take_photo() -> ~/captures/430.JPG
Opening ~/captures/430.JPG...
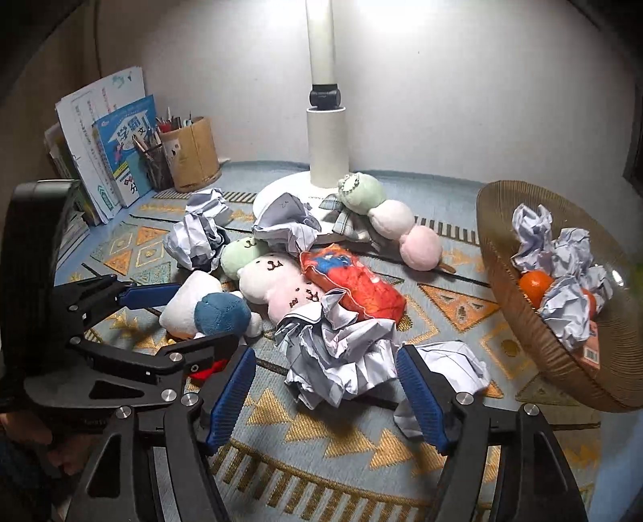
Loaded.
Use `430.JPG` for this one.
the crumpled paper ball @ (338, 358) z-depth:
11.5cm
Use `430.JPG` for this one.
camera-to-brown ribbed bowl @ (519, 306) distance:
10.9cm
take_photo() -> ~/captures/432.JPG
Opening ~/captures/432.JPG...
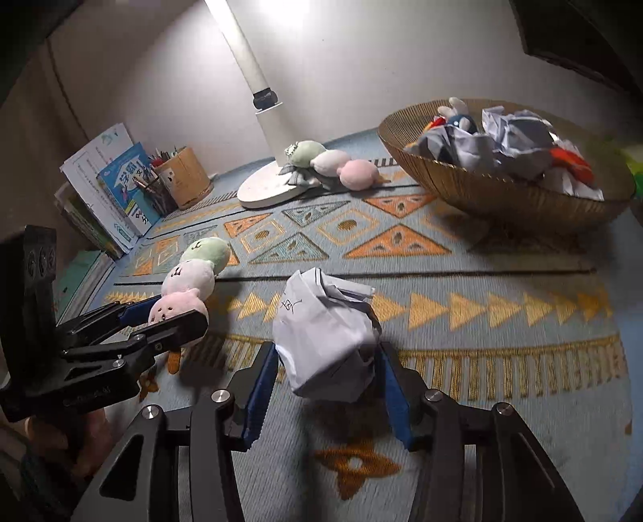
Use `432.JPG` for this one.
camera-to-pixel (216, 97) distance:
33.5cm
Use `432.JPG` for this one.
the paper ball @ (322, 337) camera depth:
9.6cm
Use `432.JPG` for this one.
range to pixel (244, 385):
8.4cm
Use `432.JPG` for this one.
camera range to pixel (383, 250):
19.3cm
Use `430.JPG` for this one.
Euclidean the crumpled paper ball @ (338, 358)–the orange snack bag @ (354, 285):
6.2cm
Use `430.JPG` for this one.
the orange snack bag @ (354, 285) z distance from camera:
16.5cm
